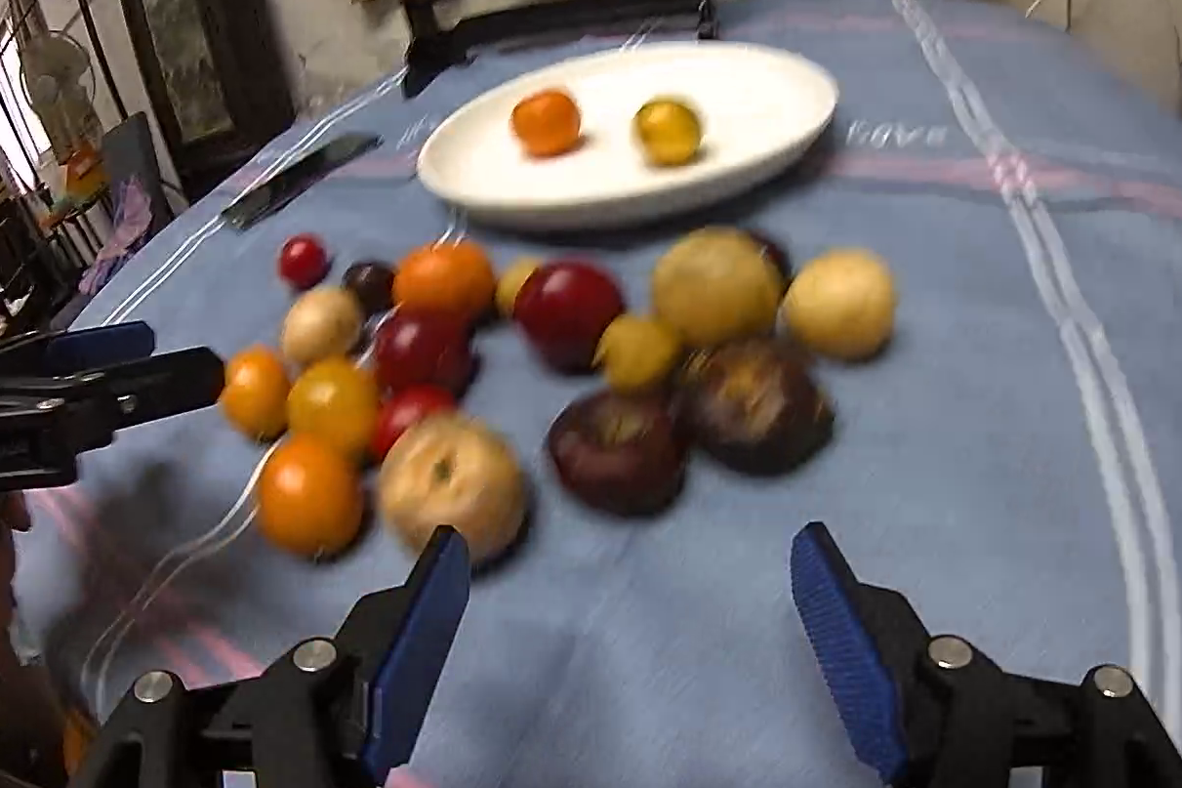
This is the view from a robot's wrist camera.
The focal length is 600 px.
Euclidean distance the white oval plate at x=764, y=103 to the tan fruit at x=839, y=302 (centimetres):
24
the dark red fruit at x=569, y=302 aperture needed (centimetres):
3
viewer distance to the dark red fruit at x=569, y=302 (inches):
8
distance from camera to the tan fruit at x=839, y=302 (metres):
0.19
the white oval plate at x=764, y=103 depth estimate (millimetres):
361
